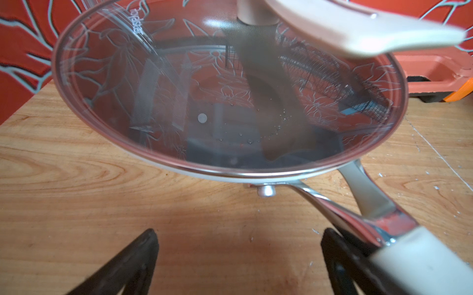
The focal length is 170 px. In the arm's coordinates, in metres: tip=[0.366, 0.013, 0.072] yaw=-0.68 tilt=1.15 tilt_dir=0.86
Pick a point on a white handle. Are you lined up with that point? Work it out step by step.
White handle: at (422, 265)
Spot straight below the gripper: (234, 251)
Offset right in the image ≈ 0.063 m
Offset up in the image ≈ -0.016 m
Image right, in the arm's axes = (cos(yaw), sin(yaw)) = (cos(-0.68), sin(-0.68)) = (0.778, -0.629)
Image up, in the arm's axes = (-sin(yaw), cos(yaw)) = (0.629, 0.778)
Move = offset right × image right + offset up × image up = 0.063 × (0.778, -0.629) + (-0.016) × (0.629, 0.778) = (0.039, -0.052) m
New position = tip + move = (0.366, 0.013) + (0.039, -0.052) = (0.405, -0.039) m
Length of the move = √(0.039² + (-0.052)²) = 0.065 m
Lined up (within 0.02 m)? 0.065 ≥ 0.02, so no
